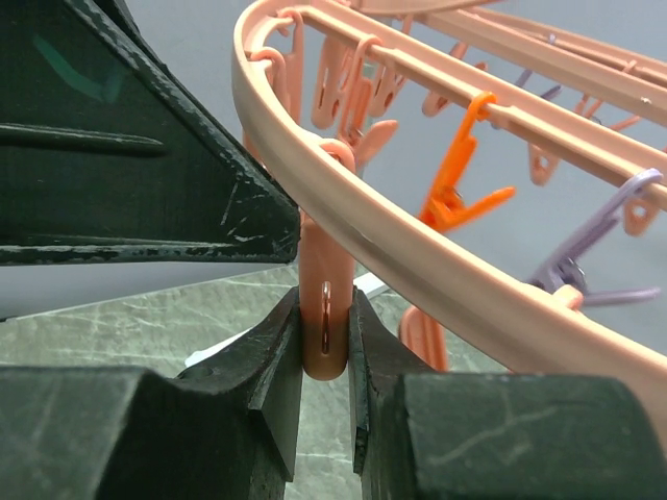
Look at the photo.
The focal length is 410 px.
the camera and the pink clip at pixel (325, 313) more than 9 centimetres apart? Answer yes or no. Answer: Yes.
Pick the nearer of the point at (559, 351) and the point at (183, 467). Reply in plain English. Answer: The point at (183, 467) is the nearer one.
So how far is the point at (559, 351) from the pink clip at pixel (325, 313)? [cm] Reply in plain English. Answer: It's about 6.3 centimetres.
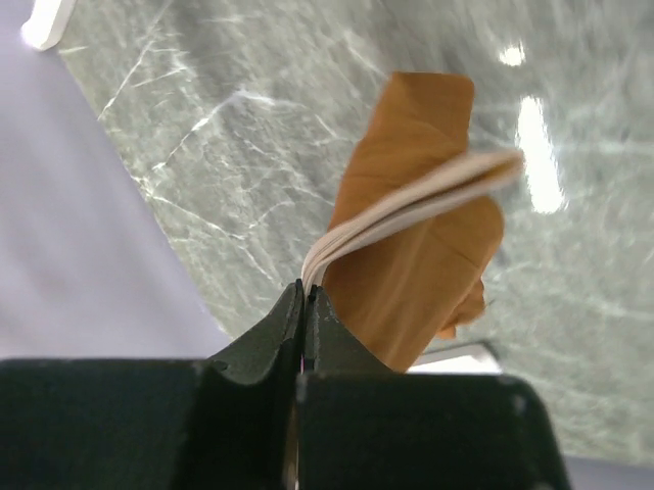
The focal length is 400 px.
the camera and the point at (330, 241) more than 10 centimetres apart? Answer yes or no. Answer: Yes.
Pick the nearer of the point at (612, 239) and the point at (140, 327). Reply in plain English. Answer: The point at (612, 239) is the nearer one.
So how far is the point at (330, 241) from the point at (140, 327)? [cm] Reply in plain English. Answer: It's about 52.0 centimetres.
